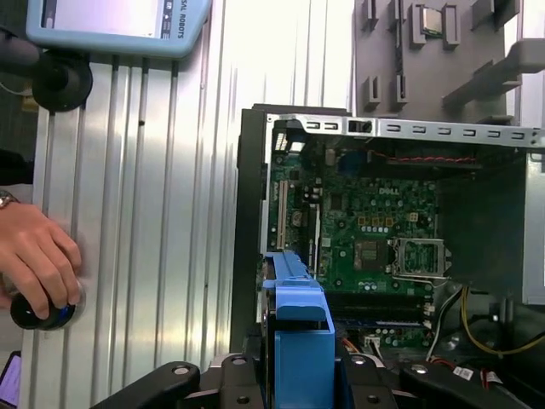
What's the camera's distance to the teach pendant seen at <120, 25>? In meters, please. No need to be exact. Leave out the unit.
0.43

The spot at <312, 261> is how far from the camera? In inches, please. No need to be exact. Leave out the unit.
14

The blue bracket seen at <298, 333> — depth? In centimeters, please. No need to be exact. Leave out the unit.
12

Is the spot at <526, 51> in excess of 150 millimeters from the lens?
Yes.

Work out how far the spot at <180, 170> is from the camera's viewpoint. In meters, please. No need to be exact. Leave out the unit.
0.45

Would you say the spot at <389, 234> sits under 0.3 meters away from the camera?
No.

